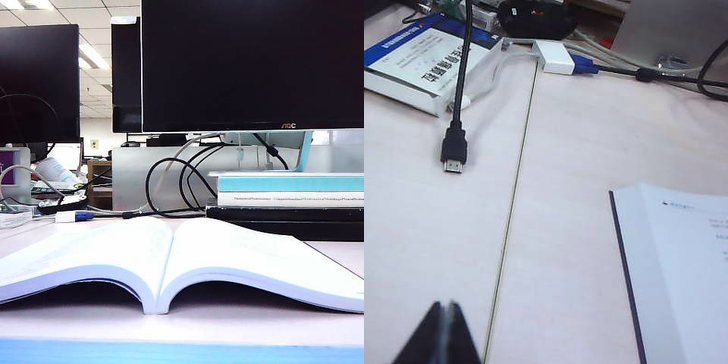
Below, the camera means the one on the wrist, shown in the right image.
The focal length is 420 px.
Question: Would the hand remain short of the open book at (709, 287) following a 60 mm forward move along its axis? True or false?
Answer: True.

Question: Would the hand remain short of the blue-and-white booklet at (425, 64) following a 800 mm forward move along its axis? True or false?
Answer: False.

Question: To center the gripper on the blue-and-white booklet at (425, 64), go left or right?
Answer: left

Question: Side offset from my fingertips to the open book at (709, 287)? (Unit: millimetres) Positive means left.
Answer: -156

